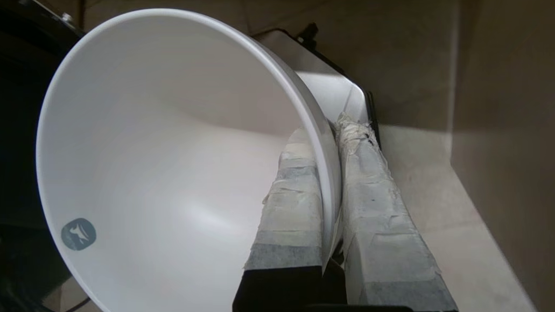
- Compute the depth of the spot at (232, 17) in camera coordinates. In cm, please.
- 102.9 cm
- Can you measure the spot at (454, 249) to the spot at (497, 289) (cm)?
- 11.9 cm
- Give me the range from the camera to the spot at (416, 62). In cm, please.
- 83.2 cm
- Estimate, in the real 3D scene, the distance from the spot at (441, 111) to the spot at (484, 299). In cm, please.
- 44.4 cm
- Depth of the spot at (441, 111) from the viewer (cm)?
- 81.1 cm
